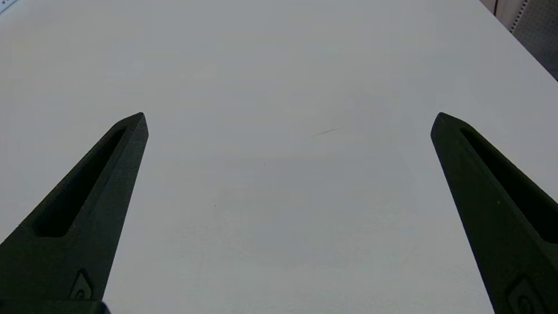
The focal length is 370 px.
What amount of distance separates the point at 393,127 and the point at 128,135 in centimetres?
27.2

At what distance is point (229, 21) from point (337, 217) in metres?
0.29

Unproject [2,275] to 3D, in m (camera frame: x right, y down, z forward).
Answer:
(-0.056, 0.024, 0.071)

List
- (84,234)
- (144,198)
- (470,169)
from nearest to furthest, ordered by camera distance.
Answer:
(84,234)
(470,169)
(144,198)

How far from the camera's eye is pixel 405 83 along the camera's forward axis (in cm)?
37.9

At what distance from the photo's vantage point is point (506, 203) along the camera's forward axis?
96 mm

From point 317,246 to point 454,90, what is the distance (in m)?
0.23

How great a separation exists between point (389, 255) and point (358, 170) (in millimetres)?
73

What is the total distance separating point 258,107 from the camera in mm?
347

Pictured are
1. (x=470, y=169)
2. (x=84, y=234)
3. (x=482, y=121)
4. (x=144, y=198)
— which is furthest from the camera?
(x=482, y=121)

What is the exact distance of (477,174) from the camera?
10.7 cm

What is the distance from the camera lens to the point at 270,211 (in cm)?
27.8

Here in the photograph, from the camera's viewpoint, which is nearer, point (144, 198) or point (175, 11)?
point (144, 198)

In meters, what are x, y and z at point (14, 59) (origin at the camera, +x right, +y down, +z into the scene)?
(-0.294, -0.108, 0.384)

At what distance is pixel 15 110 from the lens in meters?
0.34

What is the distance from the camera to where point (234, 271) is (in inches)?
9.76

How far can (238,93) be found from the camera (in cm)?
35.9

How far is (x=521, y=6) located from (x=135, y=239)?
1225 millimetres

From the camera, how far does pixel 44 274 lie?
0.07 m

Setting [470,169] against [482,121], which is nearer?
[470,169]

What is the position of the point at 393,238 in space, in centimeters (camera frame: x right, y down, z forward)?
(8.0, 5.7, 26.8)

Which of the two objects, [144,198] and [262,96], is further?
[262,96]

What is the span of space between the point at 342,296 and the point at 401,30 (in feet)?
1.09
